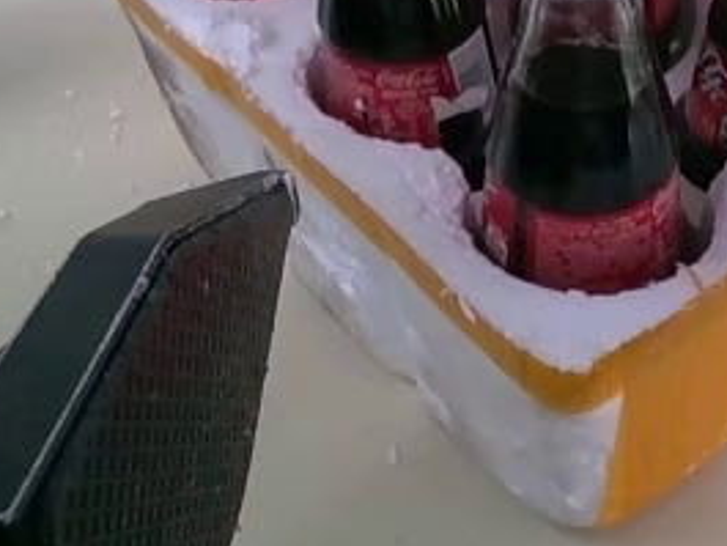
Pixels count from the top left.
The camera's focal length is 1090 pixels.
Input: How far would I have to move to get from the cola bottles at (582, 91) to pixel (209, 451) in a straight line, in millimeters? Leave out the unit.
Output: 171
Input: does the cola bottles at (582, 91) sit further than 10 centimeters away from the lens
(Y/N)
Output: Y
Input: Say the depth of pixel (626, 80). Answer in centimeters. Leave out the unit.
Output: 23.5
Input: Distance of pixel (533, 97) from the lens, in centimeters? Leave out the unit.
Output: 24.0
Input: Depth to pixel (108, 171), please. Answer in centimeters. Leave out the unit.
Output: 46.8
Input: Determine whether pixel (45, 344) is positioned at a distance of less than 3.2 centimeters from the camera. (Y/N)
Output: N
